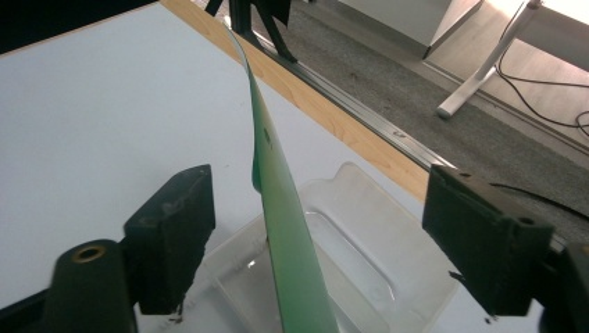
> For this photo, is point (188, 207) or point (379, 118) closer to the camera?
point (188, 207)
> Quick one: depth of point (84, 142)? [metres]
0.355
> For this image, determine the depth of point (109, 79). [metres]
0.412
